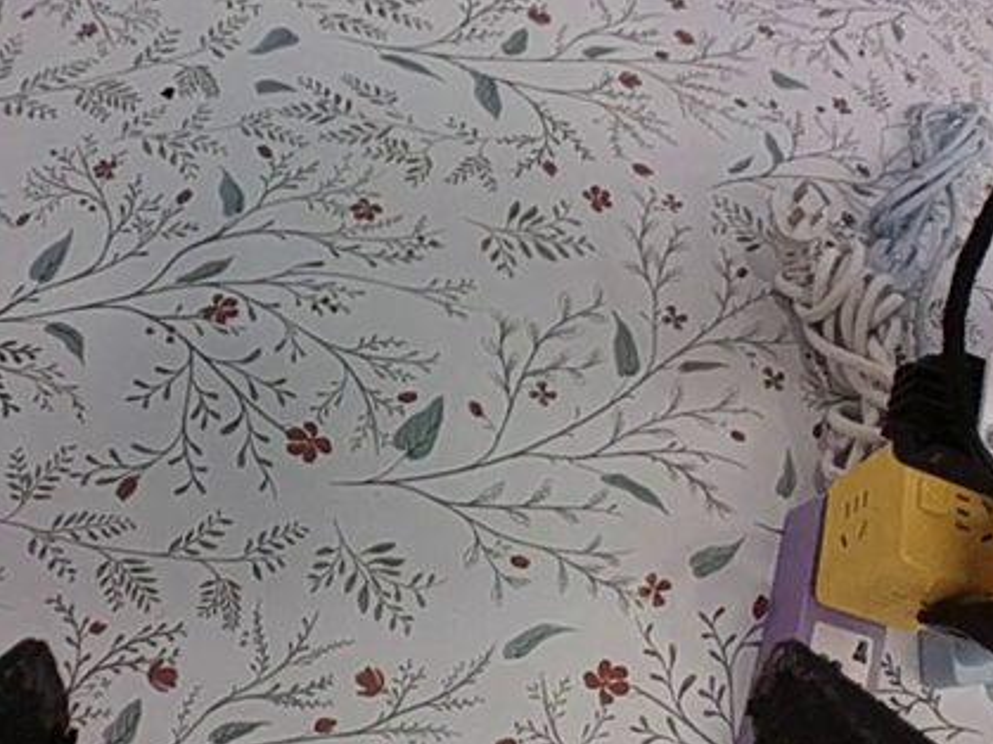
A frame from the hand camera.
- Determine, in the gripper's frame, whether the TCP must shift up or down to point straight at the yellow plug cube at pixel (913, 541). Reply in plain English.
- In the end effector's frame, the vertical direction toward the yellow plug cube at pixel (913, 541) is down.
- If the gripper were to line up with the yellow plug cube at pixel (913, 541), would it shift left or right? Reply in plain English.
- To bring the tool in line with the yellow plug cube at pixel (913, 541), nudge it right.
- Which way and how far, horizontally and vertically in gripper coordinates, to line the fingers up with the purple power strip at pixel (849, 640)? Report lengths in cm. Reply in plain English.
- To line the gripper up with the purple power strip at pixel (849, 640) in its own frame, it should move 18.8 cm to the right and 17.3 cm down.
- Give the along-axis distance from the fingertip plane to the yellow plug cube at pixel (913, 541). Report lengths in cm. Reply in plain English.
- Along the tool axis, the yellow plug cube at pixel (913, 541) sits beyond the tool tip by 12.4 cm.
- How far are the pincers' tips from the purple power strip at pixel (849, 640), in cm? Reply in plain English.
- The straight-line distance between the gripper tips and the purple power strip at pixel (849, 640) is 29.0 cm.
